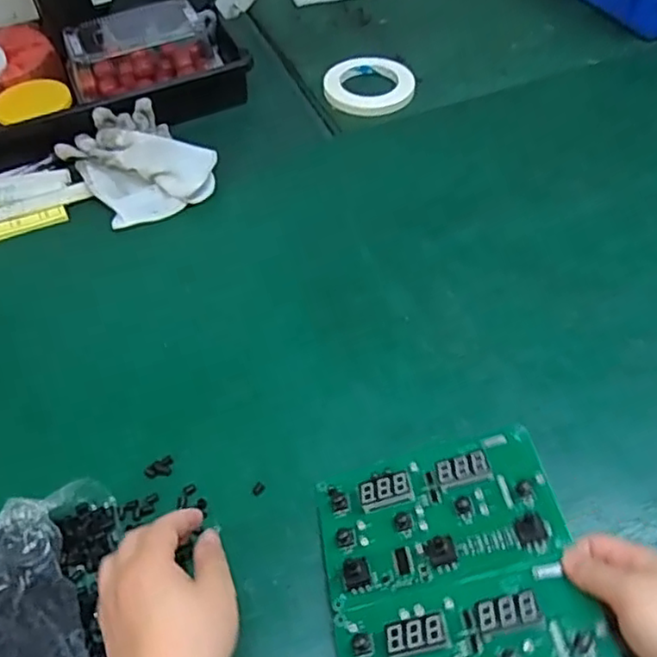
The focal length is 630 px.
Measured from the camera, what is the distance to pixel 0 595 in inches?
15.01

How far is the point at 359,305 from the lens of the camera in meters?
0.608

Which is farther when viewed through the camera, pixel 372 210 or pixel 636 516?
pixel 372 210

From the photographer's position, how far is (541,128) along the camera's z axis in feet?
2.470

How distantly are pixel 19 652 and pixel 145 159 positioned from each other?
0.517 meters

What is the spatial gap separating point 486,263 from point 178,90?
446 millimetres

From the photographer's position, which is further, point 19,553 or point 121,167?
point 121,167

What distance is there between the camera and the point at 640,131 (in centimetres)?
75.4

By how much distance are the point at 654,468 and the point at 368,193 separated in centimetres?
40.3

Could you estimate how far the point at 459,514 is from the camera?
44.4cm

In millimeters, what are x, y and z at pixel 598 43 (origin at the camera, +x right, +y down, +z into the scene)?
(378, -399, 882)

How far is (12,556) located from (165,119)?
573 mm

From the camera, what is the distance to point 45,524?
1.332ft

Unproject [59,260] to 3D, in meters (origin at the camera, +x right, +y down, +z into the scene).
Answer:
(-0.294, -0.074, 0.690)

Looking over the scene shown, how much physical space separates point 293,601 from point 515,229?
421 mm

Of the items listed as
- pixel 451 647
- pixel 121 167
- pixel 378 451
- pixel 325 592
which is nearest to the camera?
pixel 451 647

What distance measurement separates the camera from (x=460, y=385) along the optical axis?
54.4 centimetres

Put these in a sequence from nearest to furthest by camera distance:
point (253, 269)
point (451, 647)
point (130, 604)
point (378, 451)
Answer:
point (130, 604)
point (451, 647)
point (378, 451)
point (253, 269)

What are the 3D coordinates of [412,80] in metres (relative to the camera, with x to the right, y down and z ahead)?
(0.111, -0.327, 0.830)

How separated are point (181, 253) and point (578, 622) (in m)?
0.506

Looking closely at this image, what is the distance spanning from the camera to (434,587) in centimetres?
41.8

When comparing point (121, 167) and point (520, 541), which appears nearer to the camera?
point (520, 541)

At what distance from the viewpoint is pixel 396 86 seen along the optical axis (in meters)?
0.825
